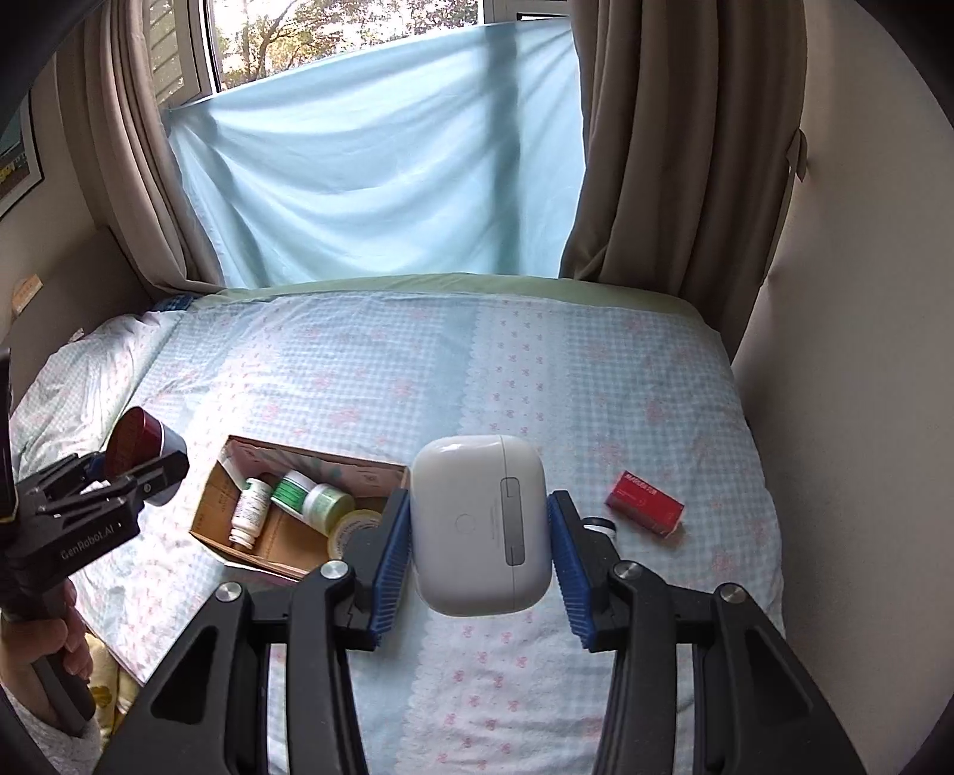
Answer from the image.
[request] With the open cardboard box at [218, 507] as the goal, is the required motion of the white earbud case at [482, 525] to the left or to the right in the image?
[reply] left
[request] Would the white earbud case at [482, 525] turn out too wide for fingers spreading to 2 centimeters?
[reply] yes
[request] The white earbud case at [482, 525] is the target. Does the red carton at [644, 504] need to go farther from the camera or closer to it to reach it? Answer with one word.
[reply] closer
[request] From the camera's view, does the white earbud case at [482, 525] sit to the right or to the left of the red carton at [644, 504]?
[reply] left
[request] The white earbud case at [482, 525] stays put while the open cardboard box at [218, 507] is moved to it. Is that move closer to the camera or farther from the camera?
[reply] closer
